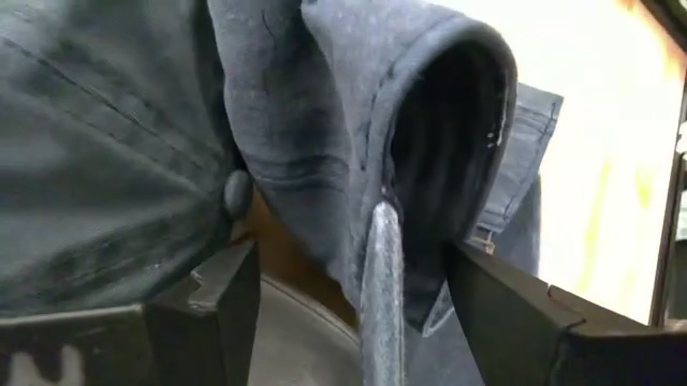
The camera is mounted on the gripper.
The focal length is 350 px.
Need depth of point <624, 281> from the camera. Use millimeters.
270 mm
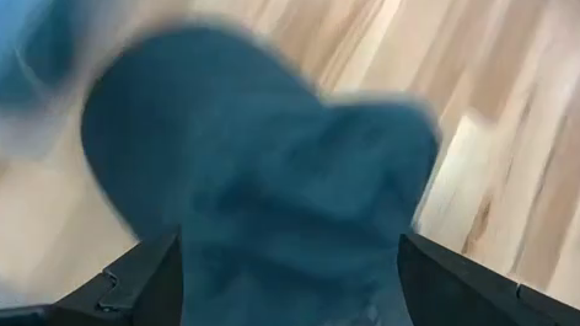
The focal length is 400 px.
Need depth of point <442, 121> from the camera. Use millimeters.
333 mm
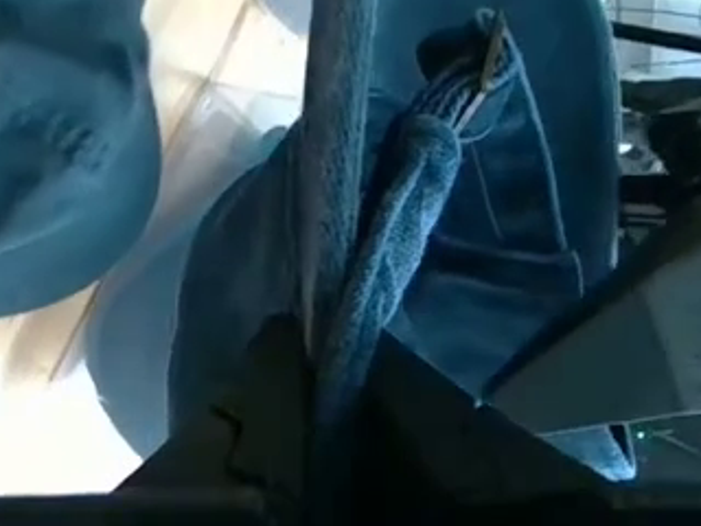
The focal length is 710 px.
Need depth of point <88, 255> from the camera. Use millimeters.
287 mm
